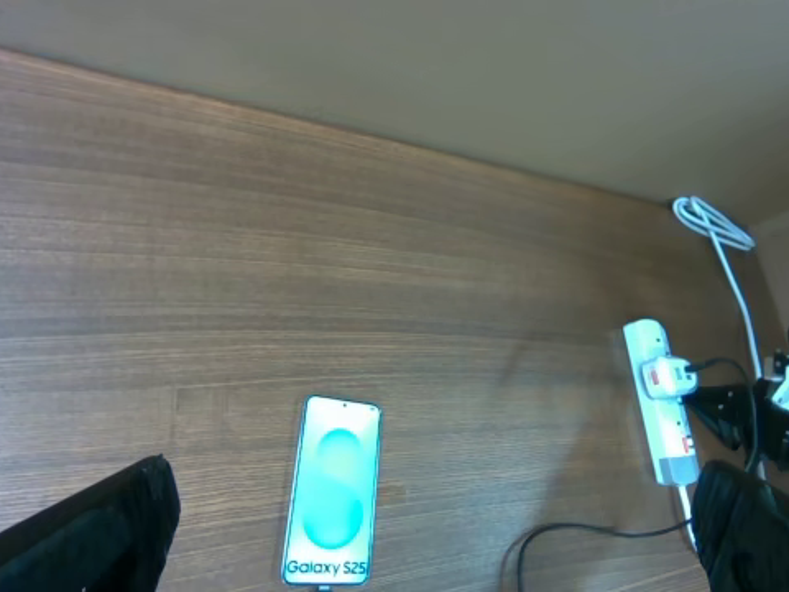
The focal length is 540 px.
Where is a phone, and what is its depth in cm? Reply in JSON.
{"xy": [327, 558], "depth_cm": 41.6}
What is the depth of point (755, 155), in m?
0.739
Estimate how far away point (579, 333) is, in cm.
65.3
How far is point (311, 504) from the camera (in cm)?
42.5
